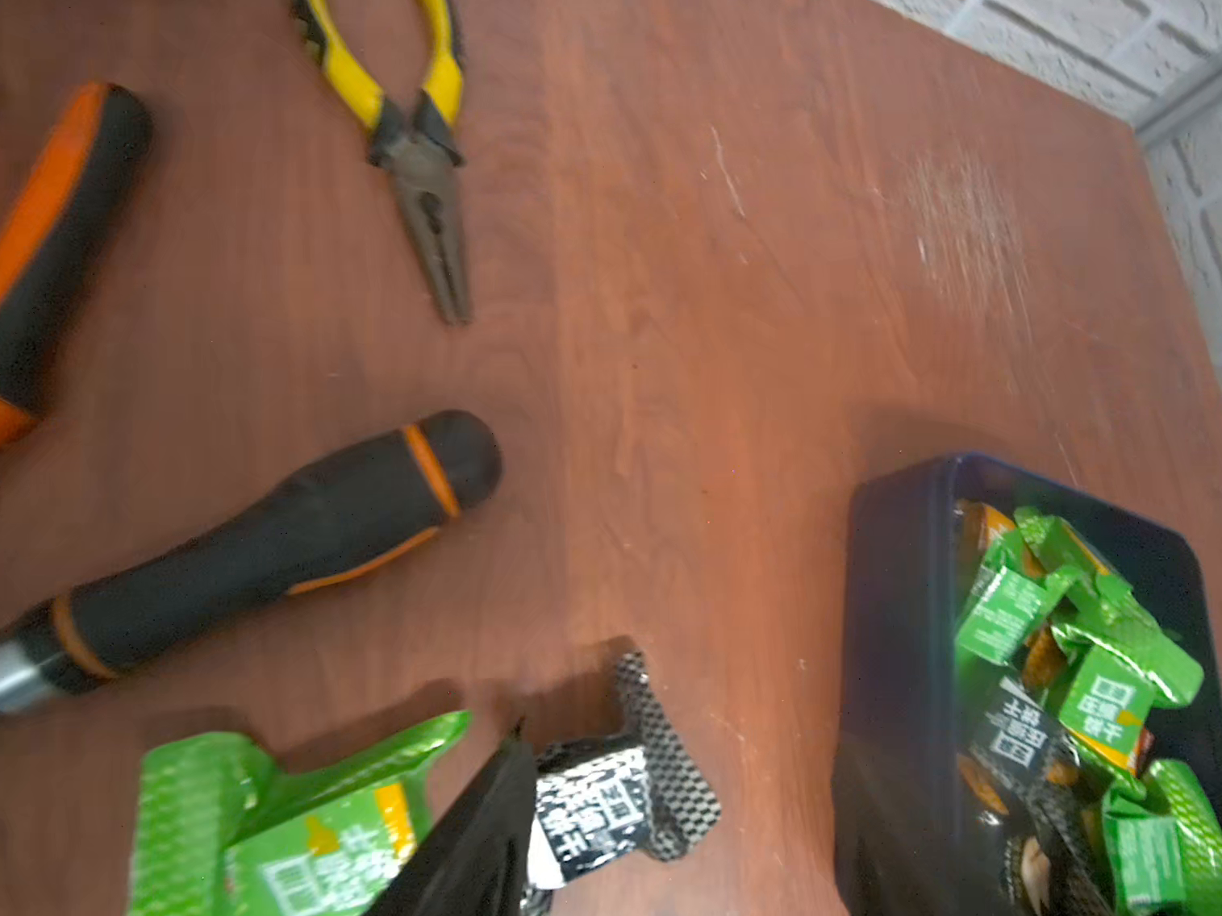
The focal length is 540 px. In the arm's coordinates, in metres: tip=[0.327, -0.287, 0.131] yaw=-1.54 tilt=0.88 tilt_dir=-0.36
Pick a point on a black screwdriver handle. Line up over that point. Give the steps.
Black screwdriver handle: pixel (375, 497)
Going straight down, the gripper lands at: (555, 704)
Offset right in the picture ≈ -0.063 m
Offset up in the picture ≈ 0.058 m
Picture right, in the arm's axes = (cos(yaw), sin(yaw)) = (cos(-1.54), sin(-1.54)) = (0.031, -1.000)
Picture up, in the arm's axes = (-sin(yaw), cos(yaw)) = (1.000, 0.031)
Move = offset right × picture right + offset up × picture up = -0.063 × (0.031, -1.000) + 0.058 × (1.000, 0.031) = (0.056, 0.065) m
Goal = tip + move = (0.327, -0.287) + (0.056, 0.065) = (0.383, -0.222) m
Distance to move = √(0.056² + 0.065²) = 0.086 m
Already lined up (within 0.02 m)? 0.086 ≥ 0.02, so no
